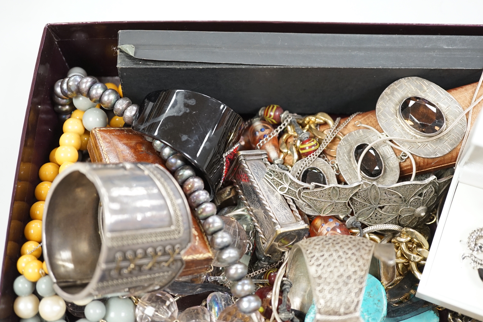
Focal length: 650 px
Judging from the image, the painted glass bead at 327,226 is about 2.0 centimeters long.
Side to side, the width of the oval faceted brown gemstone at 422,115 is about 1.7 centimeters.
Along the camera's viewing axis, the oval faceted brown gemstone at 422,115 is 35.2 centimeters out.
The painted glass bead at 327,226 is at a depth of 34.9 centimeters.
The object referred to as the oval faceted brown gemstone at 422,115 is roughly 2.5 centimeters long.
